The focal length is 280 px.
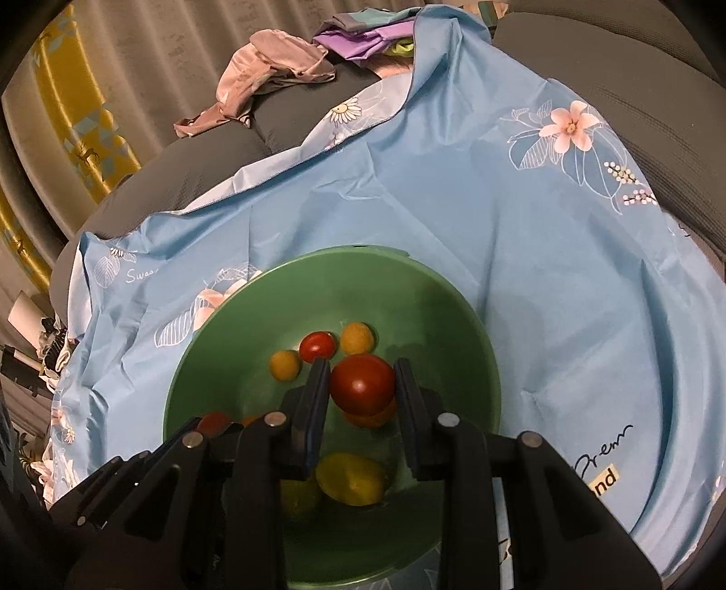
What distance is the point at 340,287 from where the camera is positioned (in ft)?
0.68

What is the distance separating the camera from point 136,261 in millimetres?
455

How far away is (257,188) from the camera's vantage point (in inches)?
18.80

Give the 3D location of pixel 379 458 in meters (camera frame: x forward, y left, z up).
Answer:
(0.163, -0.010, -0.107)

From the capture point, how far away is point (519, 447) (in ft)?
0.21

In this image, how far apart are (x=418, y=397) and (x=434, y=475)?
0.03 meters

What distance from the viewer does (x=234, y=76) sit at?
38.7cm

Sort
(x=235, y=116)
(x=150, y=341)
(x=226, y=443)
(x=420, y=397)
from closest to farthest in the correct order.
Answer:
(x=226, y=443) < (x=420, y=397) < (x=150, y=341) < (x=235, y=116)

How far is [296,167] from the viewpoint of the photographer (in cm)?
46.7

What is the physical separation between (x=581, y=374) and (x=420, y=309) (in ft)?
0.45

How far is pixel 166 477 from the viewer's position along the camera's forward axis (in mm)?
47

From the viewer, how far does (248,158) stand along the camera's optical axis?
0.47m

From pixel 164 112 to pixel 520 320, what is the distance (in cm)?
110.4

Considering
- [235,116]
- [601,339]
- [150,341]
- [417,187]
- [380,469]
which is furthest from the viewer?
[235,116]

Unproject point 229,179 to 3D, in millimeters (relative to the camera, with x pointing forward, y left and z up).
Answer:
(457, 259, 224)

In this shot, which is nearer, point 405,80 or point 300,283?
point 300,283

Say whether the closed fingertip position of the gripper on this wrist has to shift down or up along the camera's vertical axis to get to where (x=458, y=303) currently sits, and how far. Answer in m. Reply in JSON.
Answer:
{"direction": "up", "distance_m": 0.033}

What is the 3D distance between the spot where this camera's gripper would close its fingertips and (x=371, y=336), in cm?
8.1

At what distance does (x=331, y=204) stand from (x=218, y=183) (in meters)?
0.28

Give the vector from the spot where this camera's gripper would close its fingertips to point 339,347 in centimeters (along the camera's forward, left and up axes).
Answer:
(9.6, 2.2, -0.5)

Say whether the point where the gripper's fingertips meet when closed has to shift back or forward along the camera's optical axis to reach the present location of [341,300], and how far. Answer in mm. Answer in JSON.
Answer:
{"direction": "forward", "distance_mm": 84}

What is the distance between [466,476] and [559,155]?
451mm

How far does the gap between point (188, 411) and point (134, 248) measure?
45.7cm

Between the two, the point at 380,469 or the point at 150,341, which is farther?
the point at 150,341

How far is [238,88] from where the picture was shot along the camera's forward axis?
0.39m

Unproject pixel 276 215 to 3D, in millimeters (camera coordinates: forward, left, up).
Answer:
(403, 136, 125)

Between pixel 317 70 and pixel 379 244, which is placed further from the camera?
pixel 317 70
